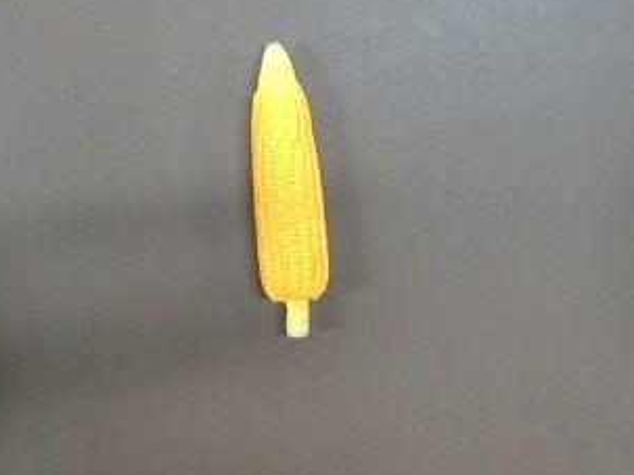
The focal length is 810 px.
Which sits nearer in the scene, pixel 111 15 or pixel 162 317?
pixel 111 15

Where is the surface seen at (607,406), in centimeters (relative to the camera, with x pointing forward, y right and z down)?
(61.5, 22.1, 12.9)

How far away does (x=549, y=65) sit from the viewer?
0.571 meters

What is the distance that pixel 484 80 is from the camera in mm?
575

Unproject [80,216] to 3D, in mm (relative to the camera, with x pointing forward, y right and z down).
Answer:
(605, -177, -16)

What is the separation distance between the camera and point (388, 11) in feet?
1.866

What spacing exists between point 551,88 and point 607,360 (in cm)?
20.8

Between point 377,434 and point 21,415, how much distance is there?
0.278m

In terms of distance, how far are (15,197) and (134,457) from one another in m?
0.221

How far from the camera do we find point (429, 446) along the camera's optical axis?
24.68 inches

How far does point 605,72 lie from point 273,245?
0.265 metres

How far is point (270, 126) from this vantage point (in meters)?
0.543

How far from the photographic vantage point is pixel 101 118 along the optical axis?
1.938ft

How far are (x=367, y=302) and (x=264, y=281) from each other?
8.4cm

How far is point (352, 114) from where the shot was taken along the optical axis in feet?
1.915

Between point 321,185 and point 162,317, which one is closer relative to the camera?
point 321,185

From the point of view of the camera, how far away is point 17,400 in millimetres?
633

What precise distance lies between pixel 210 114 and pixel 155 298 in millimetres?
145

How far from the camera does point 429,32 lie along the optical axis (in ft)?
1.871

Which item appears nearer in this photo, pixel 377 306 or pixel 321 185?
pixel 321 185

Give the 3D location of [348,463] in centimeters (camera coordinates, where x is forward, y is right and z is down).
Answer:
(63.2, 2.4, 17.5)
